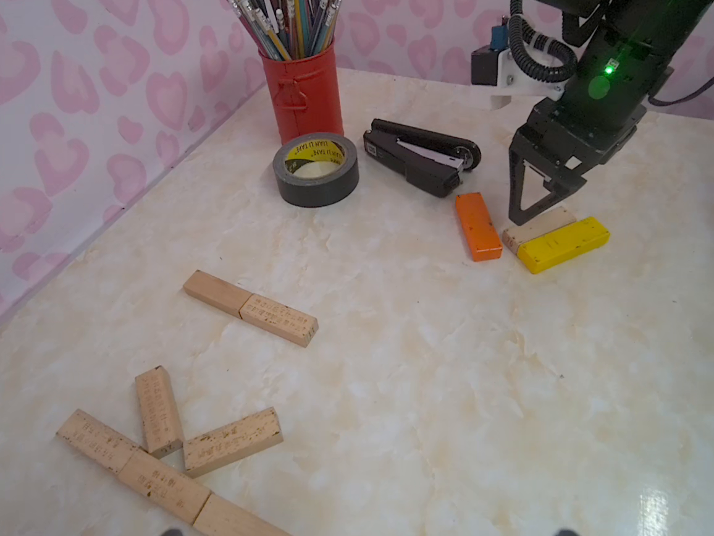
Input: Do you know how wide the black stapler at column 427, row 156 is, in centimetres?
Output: About 6.7 cm.
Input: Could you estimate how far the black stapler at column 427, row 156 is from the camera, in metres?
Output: 0.494 m or so.
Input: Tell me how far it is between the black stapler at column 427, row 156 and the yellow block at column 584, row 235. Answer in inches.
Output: It's about 7.7 in.
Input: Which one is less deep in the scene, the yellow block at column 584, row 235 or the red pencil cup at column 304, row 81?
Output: Should be the yellow block.
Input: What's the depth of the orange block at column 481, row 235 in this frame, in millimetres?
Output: Around 432 mm.
